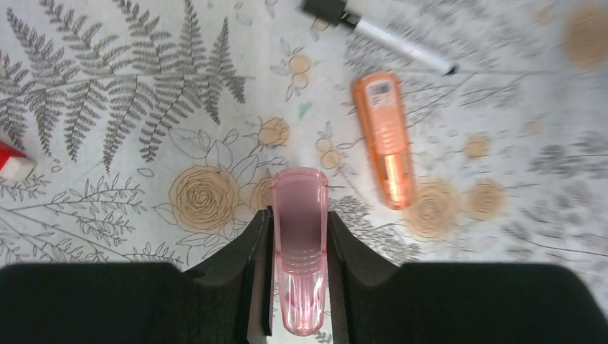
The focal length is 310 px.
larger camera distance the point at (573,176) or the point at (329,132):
The point at (573,176).
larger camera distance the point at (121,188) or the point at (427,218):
The point at (427,218).
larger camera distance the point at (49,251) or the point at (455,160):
The point at (455,160).
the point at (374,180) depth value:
20.0 centimetres.
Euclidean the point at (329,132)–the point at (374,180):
4.3 centimetres.
